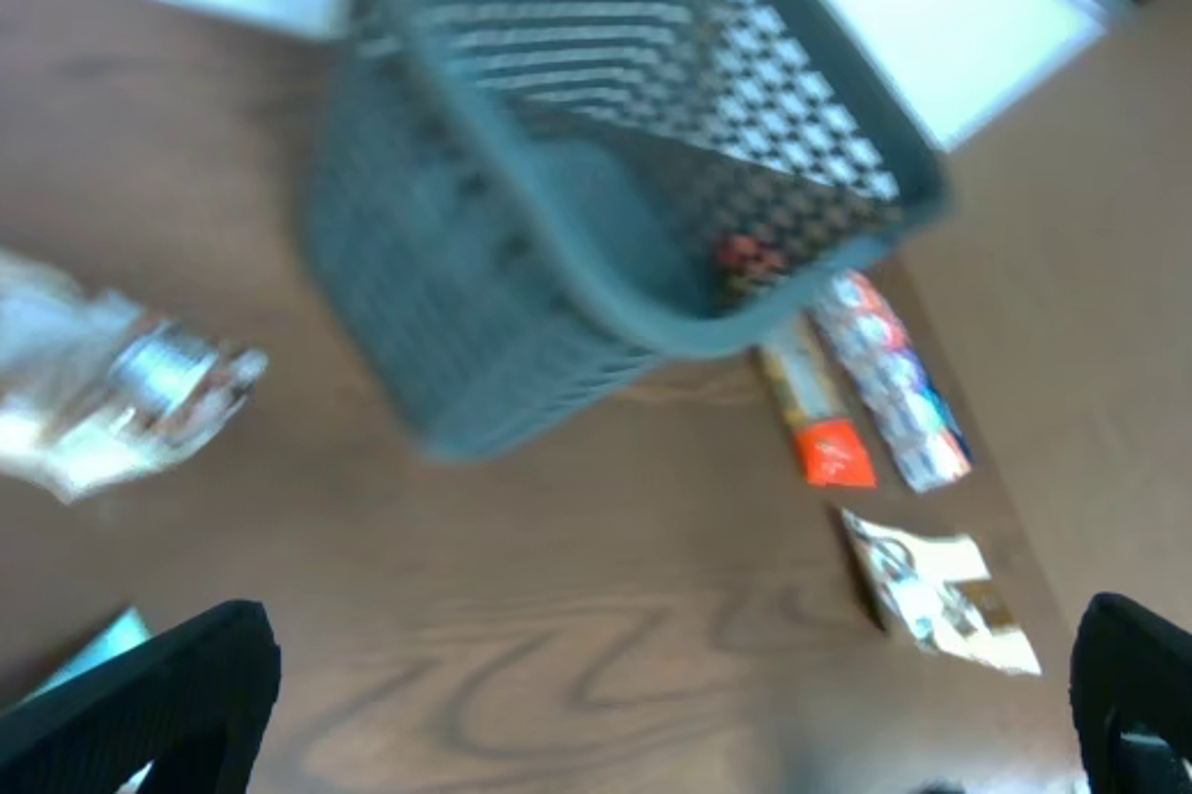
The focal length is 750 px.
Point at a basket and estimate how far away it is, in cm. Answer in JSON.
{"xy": [601, 116], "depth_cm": 72.2}
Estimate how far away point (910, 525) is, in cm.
82.8
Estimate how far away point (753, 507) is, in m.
0.700
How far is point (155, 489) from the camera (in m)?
0.428
